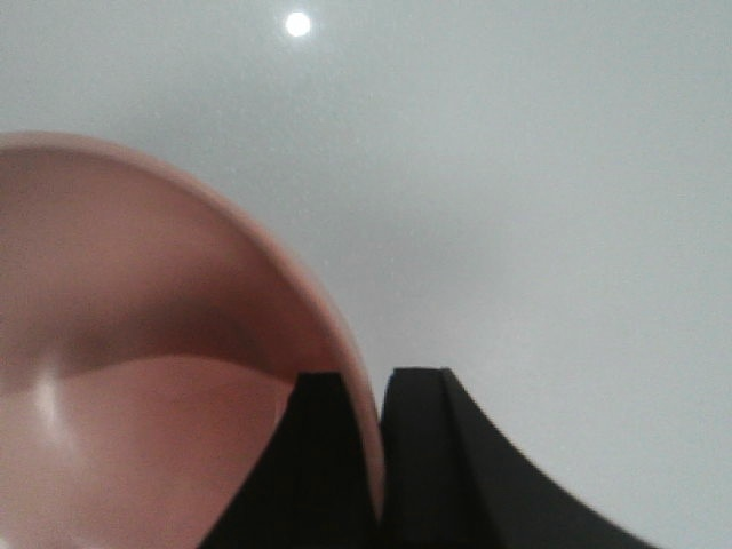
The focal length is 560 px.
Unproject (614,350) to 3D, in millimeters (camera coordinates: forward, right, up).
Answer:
(257, 114, -40)

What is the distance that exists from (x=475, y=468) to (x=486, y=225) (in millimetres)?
196

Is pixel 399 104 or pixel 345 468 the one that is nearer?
pixel 345 468

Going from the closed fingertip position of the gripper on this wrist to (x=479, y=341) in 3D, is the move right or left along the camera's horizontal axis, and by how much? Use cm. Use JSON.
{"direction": "right", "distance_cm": 5.1}

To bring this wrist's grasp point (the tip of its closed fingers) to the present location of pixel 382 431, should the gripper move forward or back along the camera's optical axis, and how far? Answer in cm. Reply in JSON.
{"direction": "back", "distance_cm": 2.3}

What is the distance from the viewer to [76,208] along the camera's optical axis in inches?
5.06

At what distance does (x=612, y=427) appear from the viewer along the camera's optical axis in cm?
25.2

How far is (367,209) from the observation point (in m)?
0.27

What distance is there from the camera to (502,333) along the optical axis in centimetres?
25.9

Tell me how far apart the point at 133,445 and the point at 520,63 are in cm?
23.8

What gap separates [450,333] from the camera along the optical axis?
0.26m

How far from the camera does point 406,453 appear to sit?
87 mm

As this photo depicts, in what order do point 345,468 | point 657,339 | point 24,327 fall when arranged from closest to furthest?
1. point 345,468
2. point 24,327
3. point 657,339

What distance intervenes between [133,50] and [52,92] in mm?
44

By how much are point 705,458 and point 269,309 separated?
0.21 m

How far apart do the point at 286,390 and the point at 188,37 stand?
0.20 meters

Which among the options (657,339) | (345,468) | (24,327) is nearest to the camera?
(345,468)

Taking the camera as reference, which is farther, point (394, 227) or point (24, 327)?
point (394, 227)

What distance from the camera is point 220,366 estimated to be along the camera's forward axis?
0.16 m

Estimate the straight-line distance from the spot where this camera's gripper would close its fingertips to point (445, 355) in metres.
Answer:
0.15

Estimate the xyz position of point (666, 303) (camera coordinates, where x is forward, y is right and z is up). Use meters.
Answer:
(0.260, 0.139, -0.019)

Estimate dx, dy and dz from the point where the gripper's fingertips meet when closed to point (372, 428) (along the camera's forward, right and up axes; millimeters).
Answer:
(-26, -1, 5)

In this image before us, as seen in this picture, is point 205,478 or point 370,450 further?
point 205,478

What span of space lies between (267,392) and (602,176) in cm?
19.3

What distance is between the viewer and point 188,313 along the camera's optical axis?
6.20 inches

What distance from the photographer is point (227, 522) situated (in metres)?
0.07

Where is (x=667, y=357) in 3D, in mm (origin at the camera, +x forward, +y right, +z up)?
(256, 137, -43)
